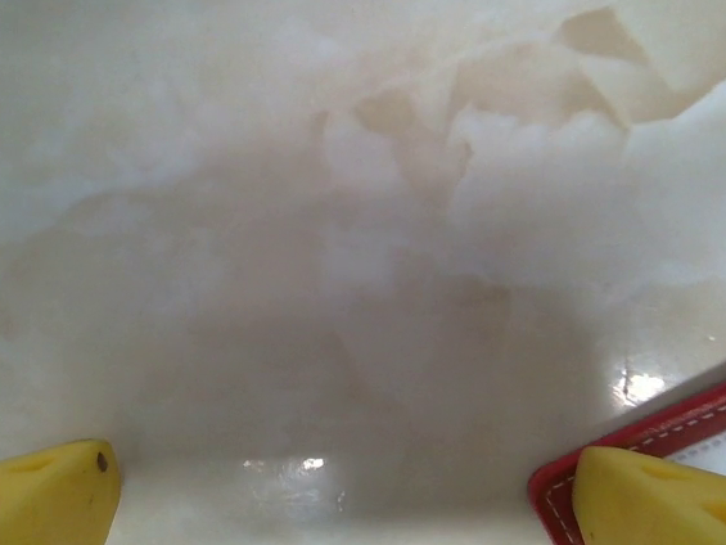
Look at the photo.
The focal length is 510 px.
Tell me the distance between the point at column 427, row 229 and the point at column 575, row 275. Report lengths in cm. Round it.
Approximately 3 centimetres.
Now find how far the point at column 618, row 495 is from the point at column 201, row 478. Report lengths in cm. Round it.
Approximately 7 centimetres.
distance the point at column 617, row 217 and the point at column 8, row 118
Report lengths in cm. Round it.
Approximately 11 centimetres.
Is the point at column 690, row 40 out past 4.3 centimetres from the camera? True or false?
True.
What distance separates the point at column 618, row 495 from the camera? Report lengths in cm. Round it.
Approximately 8 centimetres.
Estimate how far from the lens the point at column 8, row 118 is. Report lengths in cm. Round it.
Approximately 8 centimetres.
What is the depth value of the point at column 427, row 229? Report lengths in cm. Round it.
Approximately 9 centimetres.
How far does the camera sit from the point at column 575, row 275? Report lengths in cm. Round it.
Approximately 9 centimetres.
